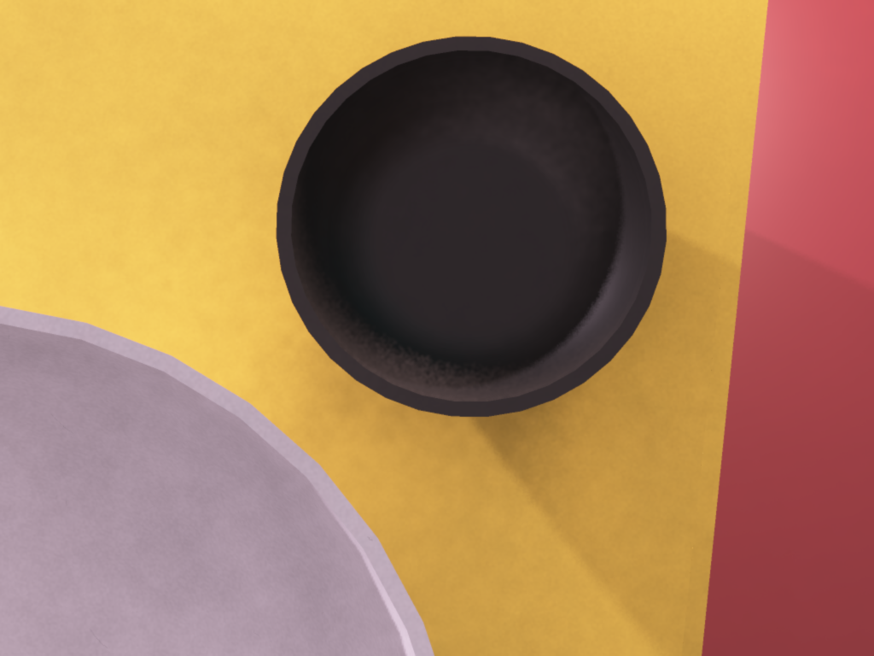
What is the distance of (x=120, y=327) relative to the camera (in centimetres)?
35.8

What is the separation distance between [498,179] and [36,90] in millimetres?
101

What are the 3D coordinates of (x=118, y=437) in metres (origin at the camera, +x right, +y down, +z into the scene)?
(-0.060, 0.021, 0.322)

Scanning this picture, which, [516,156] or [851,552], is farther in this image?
[851,552]

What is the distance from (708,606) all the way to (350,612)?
50.4 centimetres

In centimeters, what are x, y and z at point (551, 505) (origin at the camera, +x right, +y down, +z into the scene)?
(2.4, 3.6, 35.2)

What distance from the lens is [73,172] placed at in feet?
1.195

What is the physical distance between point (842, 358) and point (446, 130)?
0.489 meters

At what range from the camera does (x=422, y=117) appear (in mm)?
357

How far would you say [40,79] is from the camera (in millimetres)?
368

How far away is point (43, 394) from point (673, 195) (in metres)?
0.138

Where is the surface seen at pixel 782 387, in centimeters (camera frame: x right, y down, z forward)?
(16.2, 2.8, 80.4)

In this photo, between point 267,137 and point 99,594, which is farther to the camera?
point 267,137

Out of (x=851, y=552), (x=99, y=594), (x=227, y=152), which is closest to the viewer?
(x=99, y=594)

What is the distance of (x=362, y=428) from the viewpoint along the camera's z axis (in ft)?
1.163

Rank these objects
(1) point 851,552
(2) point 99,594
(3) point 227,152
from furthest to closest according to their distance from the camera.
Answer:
(1) point 851,552 > (3) point 227,152 > (2) point 99,594

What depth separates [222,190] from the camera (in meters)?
0.363

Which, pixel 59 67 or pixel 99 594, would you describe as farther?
pixel 59 67

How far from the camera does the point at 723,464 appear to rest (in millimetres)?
798

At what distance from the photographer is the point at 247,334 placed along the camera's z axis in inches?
14.10

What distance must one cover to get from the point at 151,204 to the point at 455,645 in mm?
112

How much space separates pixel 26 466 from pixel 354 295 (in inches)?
2.90

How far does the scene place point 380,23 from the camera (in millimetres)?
370
